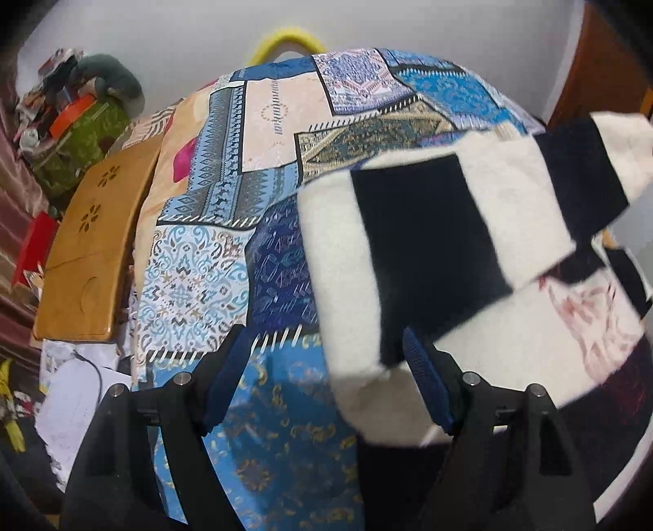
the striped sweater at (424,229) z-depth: 0.18 m
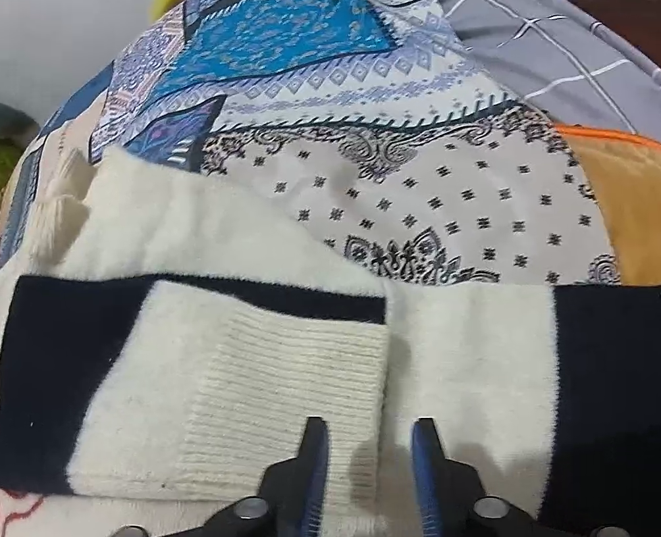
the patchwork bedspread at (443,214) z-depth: 0.21 m
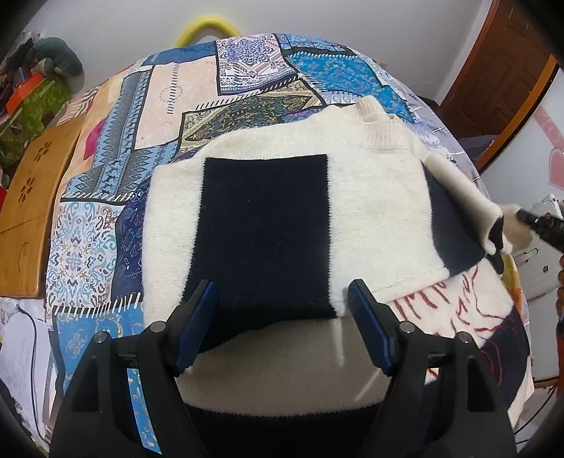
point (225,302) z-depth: 0.13 m
